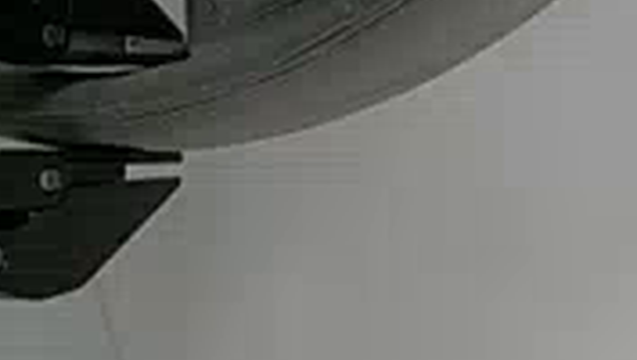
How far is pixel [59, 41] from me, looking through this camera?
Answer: 126 mm
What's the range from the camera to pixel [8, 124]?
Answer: 141 mm
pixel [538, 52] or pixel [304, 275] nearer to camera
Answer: pixel [538, 52]
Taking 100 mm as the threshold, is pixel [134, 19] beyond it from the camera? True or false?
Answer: true
